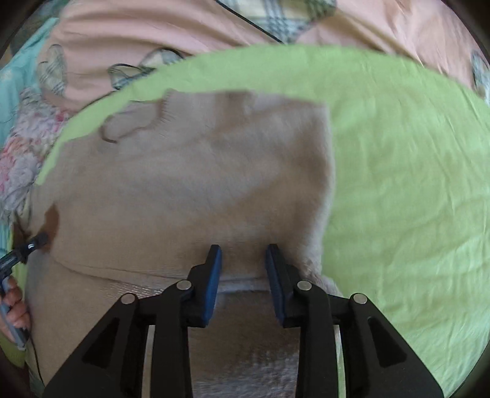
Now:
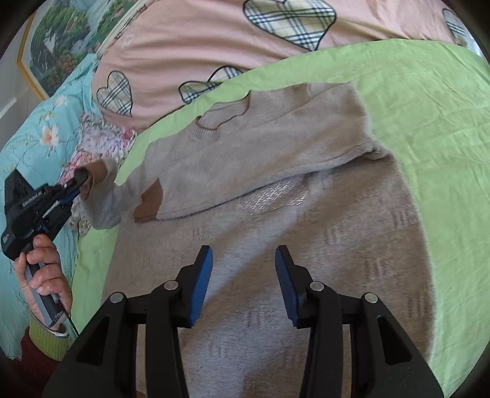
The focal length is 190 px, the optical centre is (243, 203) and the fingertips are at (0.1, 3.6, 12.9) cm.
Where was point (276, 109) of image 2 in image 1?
[192, 126]
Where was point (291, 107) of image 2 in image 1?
[215, 128]
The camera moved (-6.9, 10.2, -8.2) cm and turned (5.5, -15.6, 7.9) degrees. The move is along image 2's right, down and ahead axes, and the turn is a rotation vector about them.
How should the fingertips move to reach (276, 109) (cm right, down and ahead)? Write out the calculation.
Same point in image 1: (192, 126)
Lens distortion: too large to triangulate
Depth by eye ≈ 29.8 cm
Right of the camera ≈ 5.8 cm
Down from the camera ≈ -16.4 cm
From the fingertips = (right, down, depth) - fingertips = (5.8, -16.4, 29.8) - (0.1, 3.6, 12.9) = (5.7, -20.0, 16.9) cm
Between the fingers? no
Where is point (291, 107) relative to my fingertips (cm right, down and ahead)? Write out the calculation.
Same point in image 1: (215, 128)
Lens distortion: too large to triangulate
Depth by eye ≈ 28.4 cm
Right of the camera ≈ 8.2 cm
Down from the camera ≈ -16.1 cm
From the fingertips = (right, down, depth) - fingertips = (8.2, -16.1, 28.4) - (0.1, 3.6, 12.9) = (8.1, -19.7, 15.5) cm
Between the fingers? no
